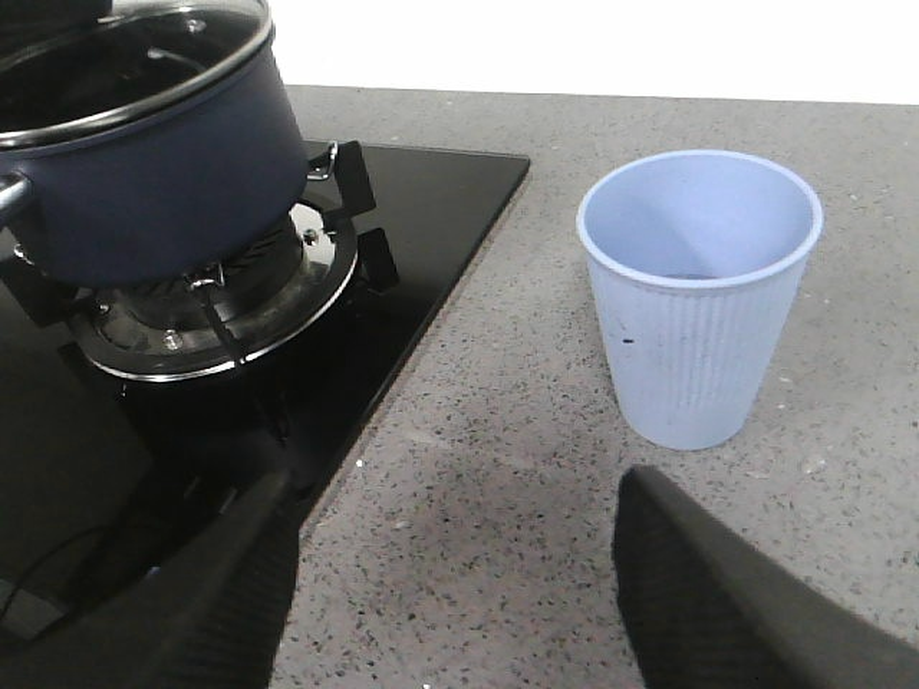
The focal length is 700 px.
### How much farther forward along the gripper's axis is the cup @ x=700, y=237 than the fingertips in inches? Answer in a sentence.
Moving straight along its axis, the tool tip reaches the level of the cup @ x=700, y=237 after 7.5 inches.

### How much do the fingers need to go left or right to get in line with the cup @ x=700, y=237 in inches? Answer in a sentence.
Relative to the jaws, the side-to-side position of the cup @ x=700, y=237 is 4.0 inches to the right.

